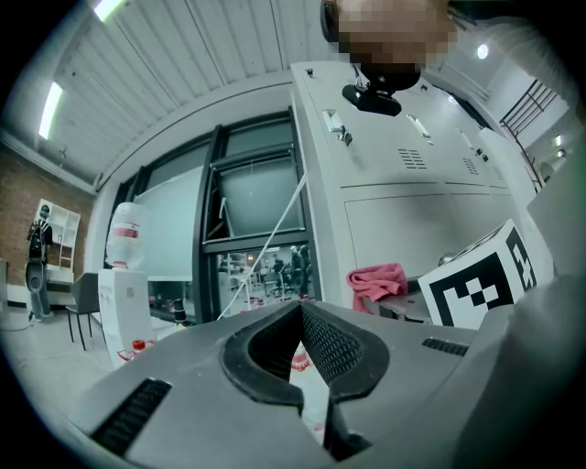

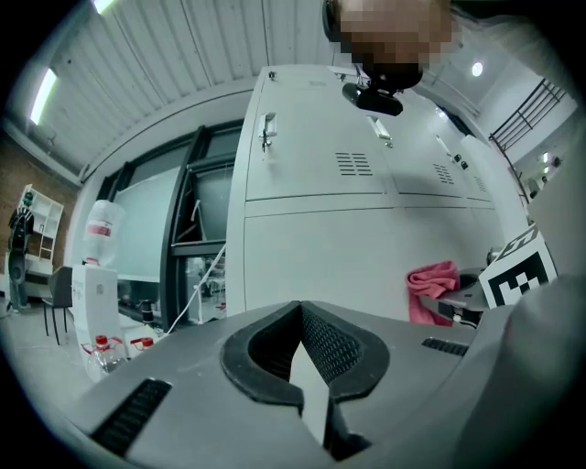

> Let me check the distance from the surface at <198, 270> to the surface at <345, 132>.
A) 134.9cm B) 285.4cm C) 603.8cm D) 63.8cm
A
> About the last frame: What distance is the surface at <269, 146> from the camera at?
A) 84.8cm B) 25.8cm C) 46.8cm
B
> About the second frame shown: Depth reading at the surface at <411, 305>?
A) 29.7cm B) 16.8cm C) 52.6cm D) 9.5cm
B
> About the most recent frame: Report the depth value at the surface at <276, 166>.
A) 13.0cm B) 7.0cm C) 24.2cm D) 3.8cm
C
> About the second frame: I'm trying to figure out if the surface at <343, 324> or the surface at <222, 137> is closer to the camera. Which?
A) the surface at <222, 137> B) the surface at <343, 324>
B
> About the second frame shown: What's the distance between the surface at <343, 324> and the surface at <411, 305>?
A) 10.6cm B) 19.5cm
B
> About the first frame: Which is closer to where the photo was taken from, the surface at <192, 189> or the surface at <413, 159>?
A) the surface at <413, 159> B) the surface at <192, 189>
A
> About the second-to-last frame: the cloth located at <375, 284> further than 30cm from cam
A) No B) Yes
A
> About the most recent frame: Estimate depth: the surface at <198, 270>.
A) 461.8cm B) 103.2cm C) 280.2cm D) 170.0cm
B
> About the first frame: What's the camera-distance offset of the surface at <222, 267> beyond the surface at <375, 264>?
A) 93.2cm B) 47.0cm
A
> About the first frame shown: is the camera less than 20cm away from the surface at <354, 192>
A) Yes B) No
B
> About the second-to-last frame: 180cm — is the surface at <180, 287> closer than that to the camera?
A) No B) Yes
B
